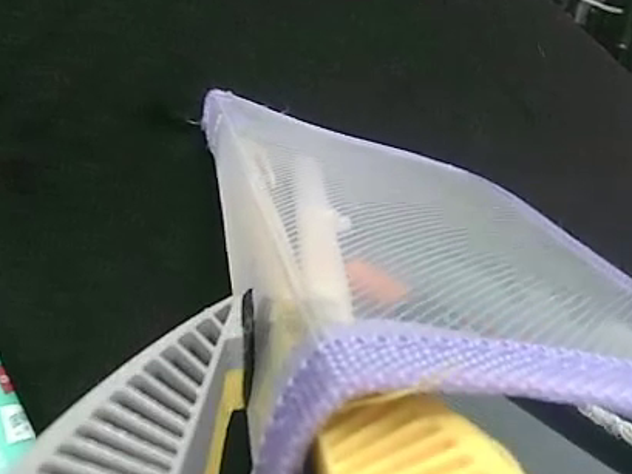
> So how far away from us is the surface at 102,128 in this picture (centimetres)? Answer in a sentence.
It's 27.4 centimetres away.
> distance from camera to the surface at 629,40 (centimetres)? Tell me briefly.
Approximately 166.4 centimetres.
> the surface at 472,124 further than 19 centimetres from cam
yep
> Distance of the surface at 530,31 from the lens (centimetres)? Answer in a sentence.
I'd estimate 40.6 centimetres.
